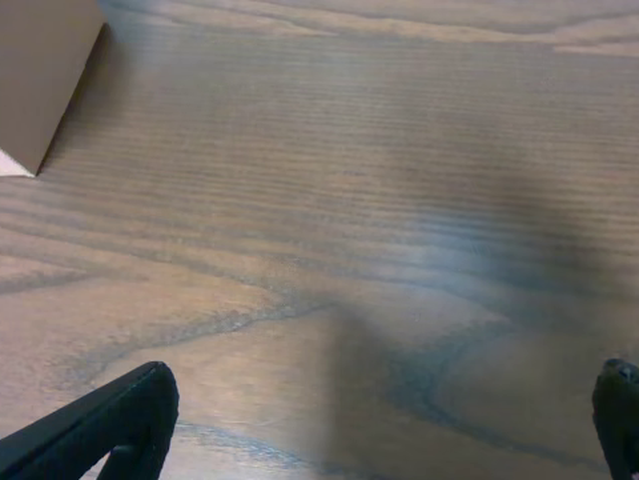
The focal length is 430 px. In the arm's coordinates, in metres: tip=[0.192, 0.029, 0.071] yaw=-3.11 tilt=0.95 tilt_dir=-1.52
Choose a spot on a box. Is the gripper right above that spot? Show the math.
Box: at (25, 38)
Where the gripper would land: (386, 435)
Offset right in the picture ≈ -0.188 m
Offset up in the picture ≈ 0.184 m
Picture right, in the arm's axes = (cos(yaw), sin(yaw)) = (cos(-3.11), sin(-3.11)) = (-1.000, -0.032)
Picture up, in the arm's axes = (-sin(yaw), cos(yaw)) = (0.032, -1.000)
Move = offset right × picture right + offset up × picture up = -0.188 × (-1.000, -0.032) + 0.184 × (0.032, -1.000) = (0.194, -0.178) m
New position = tip + move = (0.192, 0.029) + (0.194, -0.178) = (0.386, -0.149) m
Length of the move = √(0.194² + (-0.178)²) = 0.263 m
Lined up (within 0.02 m)? 0.263 ≥ 0.02, so no
